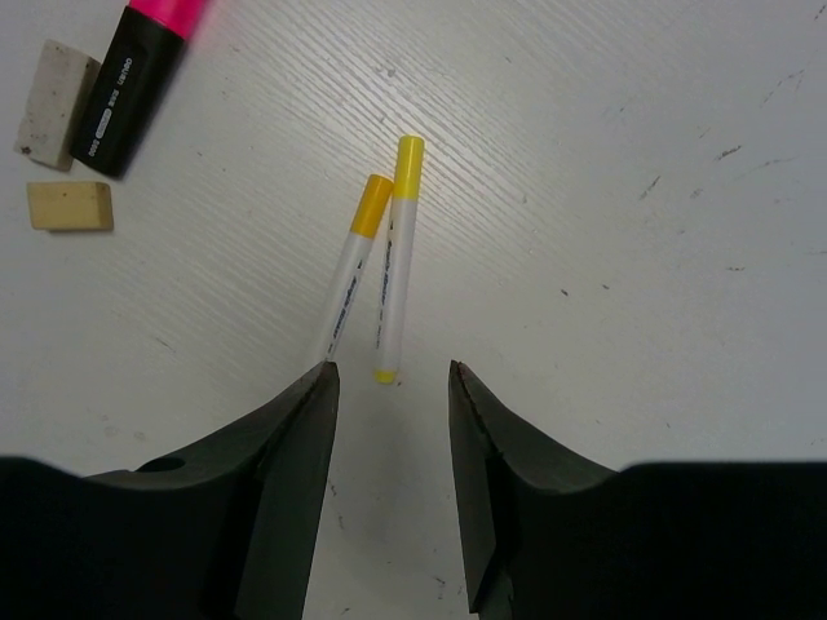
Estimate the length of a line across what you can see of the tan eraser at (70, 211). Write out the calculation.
True span ≈ 2.2 cm
Endpoints: (70, 182), (70, 229)
Span in the image = 229 − 182 = 47 px
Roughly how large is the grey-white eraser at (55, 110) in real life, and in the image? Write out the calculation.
True span ≈ 5.4 cm
Endpoints: (40, 163), (73, 49)
Span in the image = √((73 − 40)² + (163 − 49)²) = 119 px
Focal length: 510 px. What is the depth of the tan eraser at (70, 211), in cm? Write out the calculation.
Distance from the camera = focal length × true span ÷ span in the image = 510 × 2.2 ÷ 47 = 23.9 cm
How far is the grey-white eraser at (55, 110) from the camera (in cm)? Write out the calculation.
Distance from the camera = focal length × true span ÷ span in the image = 510 × 5.4 ÷ 119 = 23.1 cm
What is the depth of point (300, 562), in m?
0.104
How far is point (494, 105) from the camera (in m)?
0.249
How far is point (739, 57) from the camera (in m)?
0.251
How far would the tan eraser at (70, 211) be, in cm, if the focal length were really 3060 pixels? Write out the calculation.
Distance from the camera = focal length × true span ÷ span in the image = 3060 × 2.2 ÷ 47 = 143.2 cm
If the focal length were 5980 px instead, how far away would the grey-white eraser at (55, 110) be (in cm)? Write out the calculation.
Distance from the camera = focal length × true span ÷ span in the image = 5980 × 5.4 ÷ 119 = 271.4 cm
